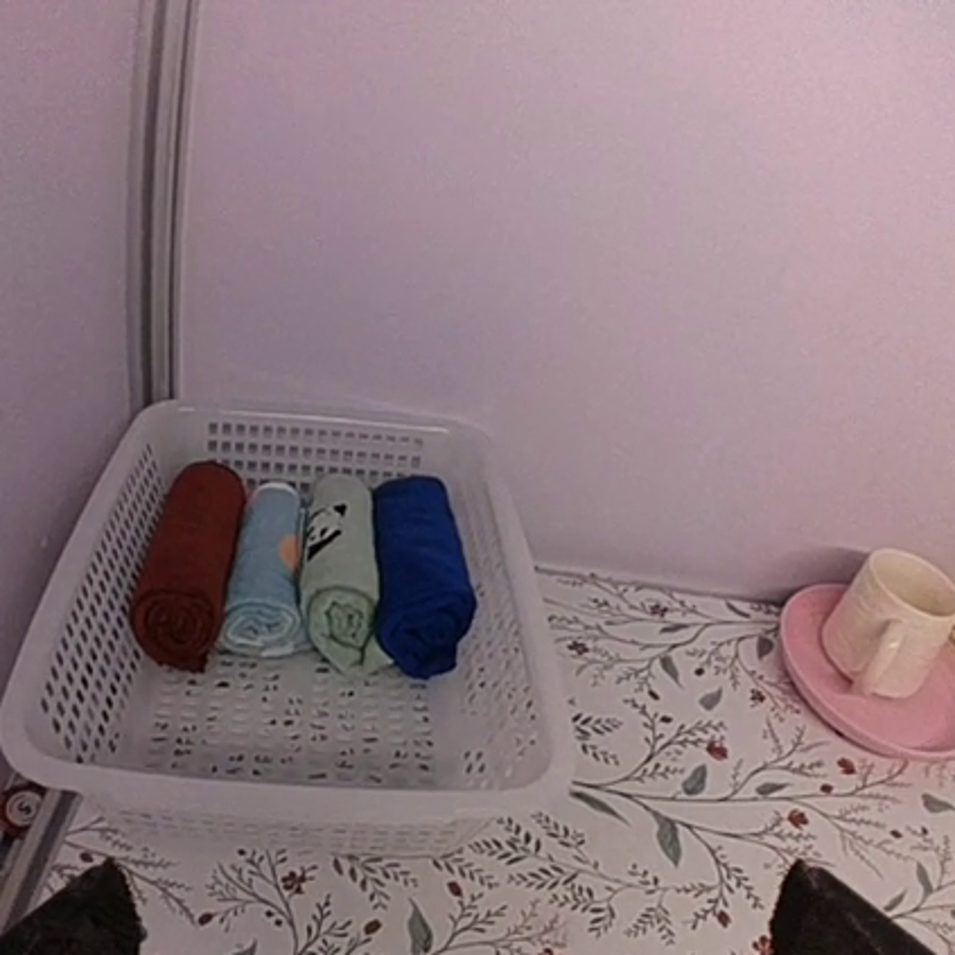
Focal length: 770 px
For it to be horizontally centred in the picture, the white basket located at column 272, row 755 would have to travel to the right.
Decreasing the gripper's distance from the green towel located at column 337, row 574 requires a lateral move to the left.
Sliding the white basket located at column 272, row 755 over to the green towel located at column 337, row 574 would move it in the image in this vertical direction: up.
